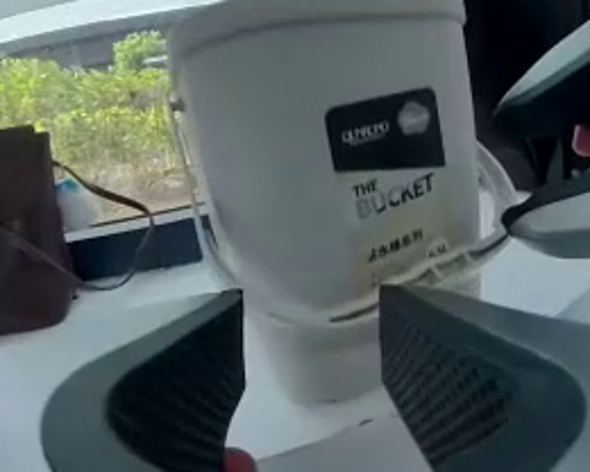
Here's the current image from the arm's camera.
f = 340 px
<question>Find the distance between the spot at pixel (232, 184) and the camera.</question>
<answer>~14.3 centimeters</answer>
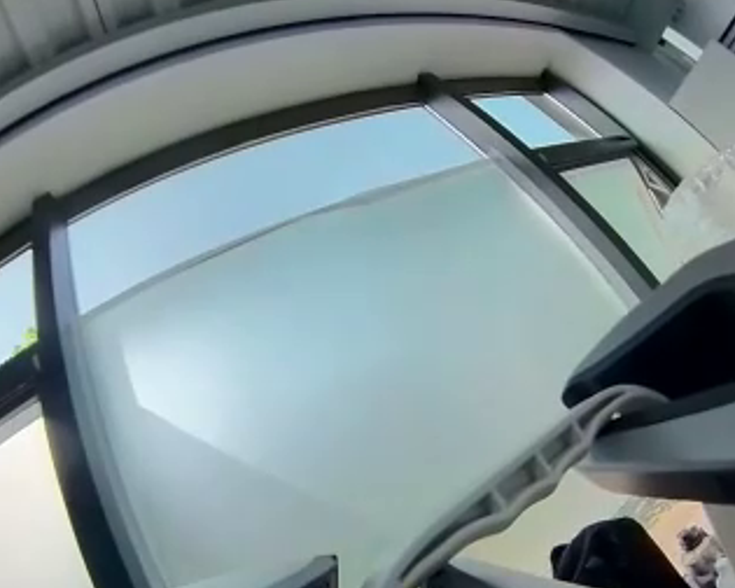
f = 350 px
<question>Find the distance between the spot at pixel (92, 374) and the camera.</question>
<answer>~80.6 centimeters</answer>
